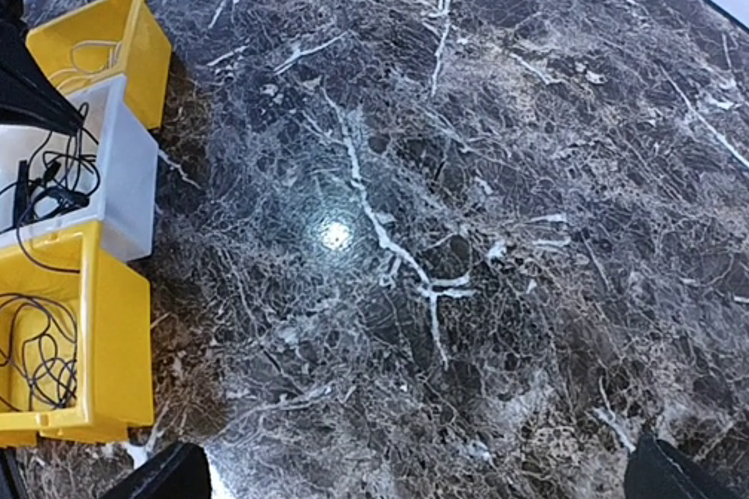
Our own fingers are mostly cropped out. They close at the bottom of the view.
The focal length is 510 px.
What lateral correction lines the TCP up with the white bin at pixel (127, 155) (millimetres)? left 202 mm
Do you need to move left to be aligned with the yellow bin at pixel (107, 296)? yes
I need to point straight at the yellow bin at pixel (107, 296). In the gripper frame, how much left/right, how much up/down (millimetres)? left 182 mm, down 66 mm
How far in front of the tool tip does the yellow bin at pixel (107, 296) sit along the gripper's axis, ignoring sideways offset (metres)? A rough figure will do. 0.15 m
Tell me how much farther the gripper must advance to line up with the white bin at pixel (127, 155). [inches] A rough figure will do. 9 in
